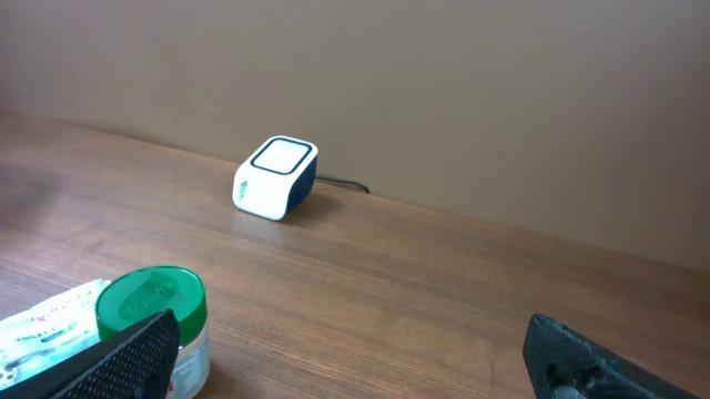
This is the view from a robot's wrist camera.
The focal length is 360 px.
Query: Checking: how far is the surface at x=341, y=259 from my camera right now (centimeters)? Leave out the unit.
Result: 45.7
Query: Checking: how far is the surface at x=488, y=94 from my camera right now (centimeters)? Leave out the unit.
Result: 54.2
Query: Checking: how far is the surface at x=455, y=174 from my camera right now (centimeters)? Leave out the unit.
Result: 60.5
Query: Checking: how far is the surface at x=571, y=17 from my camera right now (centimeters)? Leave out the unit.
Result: 47.6
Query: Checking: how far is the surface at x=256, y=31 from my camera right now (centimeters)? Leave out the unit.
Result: 59.4
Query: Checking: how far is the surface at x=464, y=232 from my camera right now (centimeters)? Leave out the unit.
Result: 57.1
